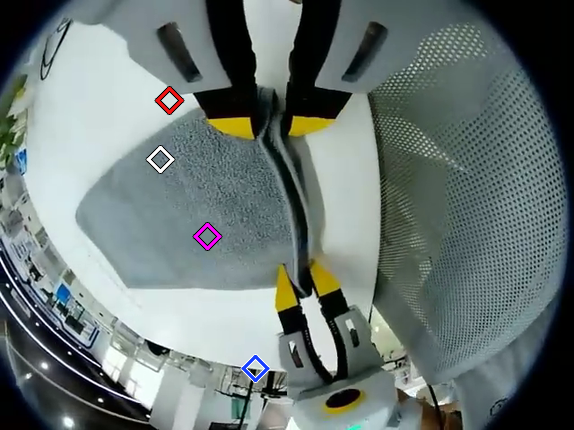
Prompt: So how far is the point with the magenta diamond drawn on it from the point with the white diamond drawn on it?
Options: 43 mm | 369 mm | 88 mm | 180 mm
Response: 88 mm

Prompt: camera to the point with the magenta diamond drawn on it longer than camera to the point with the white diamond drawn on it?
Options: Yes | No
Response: Yes

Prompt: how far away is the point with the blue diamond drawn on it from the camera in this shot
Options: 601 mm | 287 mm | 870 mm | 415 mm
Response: 601 mm

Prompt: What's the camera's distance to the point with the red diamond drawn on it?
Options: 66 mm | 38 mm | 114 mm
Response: 114 mm

